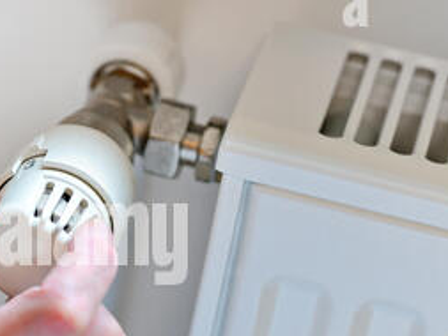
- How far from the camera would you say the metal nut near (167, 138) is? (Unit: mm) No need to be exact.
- 615 millimetres
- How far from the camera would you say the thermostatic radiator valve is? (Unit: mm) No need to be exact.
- 562 millimetres
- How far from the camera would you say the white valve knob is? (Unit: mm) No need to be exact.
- 531 millimetres
